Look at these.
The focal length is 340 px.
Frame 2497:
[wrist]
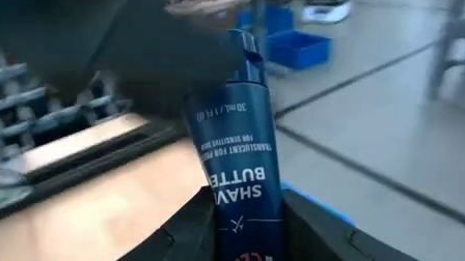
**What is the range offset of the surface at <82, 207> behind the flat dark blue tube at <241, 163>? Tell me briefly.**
My estimate is 40.8 centimeters.

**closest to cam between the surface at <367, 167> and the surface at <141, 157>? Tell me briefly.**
The closer one is the surface at <141, 157>.

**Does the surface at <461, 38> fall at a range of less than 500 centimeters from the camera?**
Yes

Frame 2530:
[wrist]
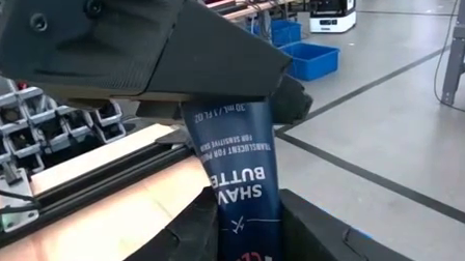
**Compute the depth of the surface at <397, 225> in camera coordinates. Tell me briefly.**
151.2 centimeters, roughly.

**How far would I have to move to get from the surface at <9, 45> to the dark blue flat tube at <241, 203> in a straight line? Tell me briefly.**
That's roughly 7.4 centimeters.

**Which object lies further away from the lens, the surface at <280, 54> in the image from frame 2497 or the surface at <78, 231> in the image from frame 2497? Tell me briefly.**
The surface at <280, 54> in the image from frame 2497.

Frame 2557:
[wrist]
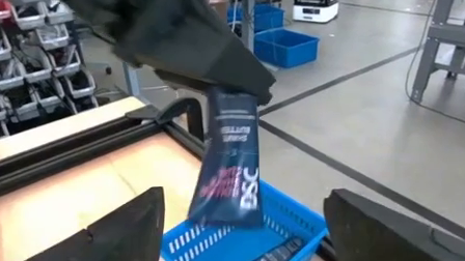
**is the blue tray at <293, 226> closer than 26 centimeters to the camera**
No

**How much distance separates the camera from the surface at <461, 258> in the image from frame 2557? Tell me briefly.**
That's 6.3 centimeters.

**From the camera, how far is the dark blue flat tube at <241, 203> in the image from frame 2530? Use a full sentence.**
The camera is 8.8 centimeters from the dark blue flat tube at <241, 203> in the image from frame 2530.

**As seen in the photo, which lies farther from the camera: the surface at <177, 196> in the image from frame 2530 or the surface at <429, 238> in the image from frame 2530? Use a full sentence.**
That would be the surface at <429, 238> in the image from frame 2530.

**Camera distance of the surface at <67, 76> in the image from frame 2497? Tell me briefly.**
8.9 centimeters or so.

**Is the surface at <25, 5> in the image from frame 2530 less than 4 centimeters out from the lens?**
No

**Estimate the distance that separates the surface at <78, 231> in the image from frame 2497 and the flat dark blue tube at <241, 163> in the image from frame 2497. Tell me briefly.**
44.8 centimeters or so.

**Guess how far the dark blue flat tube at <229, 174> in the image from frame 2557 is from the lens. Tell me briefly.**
Looks like 16.3 centimeters.

